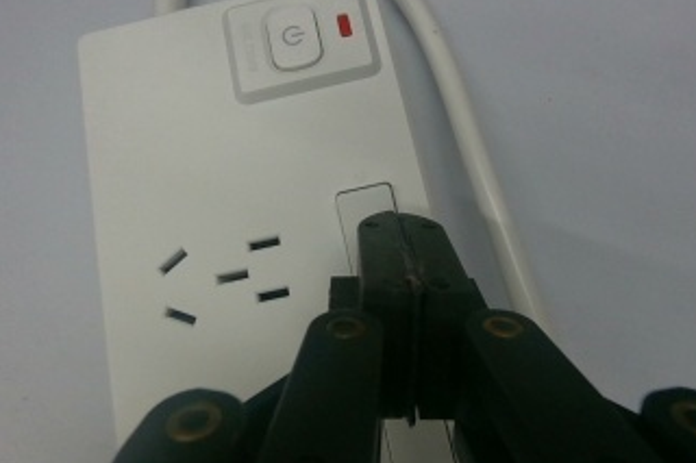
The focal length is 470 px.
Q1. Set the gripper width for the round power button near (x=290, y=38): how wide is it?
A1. 0.014 m

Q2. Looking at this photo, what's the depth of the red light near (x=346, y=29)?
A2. 0.122 m

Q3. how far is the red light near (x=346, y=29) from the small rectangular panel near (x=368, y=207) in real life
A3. 0.047 m

